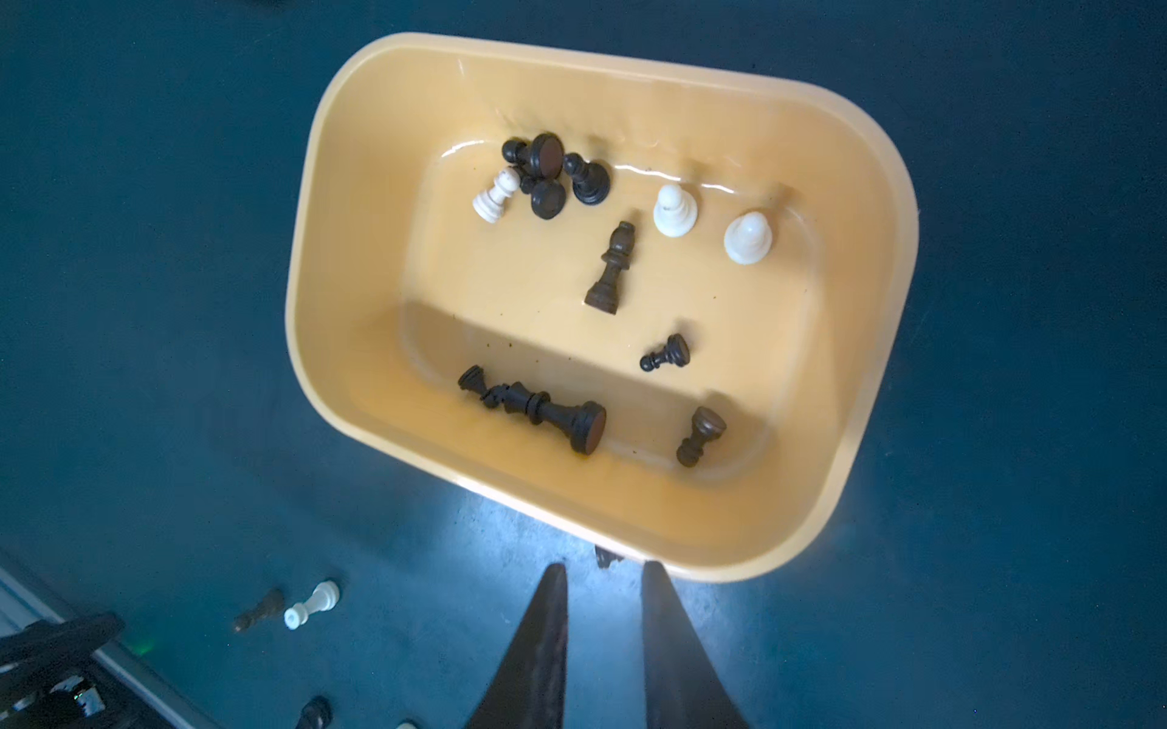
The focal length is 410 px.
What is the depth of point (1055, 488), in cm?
17.4
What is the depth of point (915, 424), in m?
0.187
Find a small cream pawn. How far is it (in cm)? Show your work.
Pixel: (488, 201)
Edge pixels: (480, 215), (518, 176)
Apparent size = √((518 - 480)² + (215 - 176)²) = 54 px
Physical size ≈ 2.8 cm
Distance from the camera = focal length × physical size / apparent size = 410 × 2.8 / 54 = 21.3 cm
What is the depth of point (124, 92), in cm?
32.3
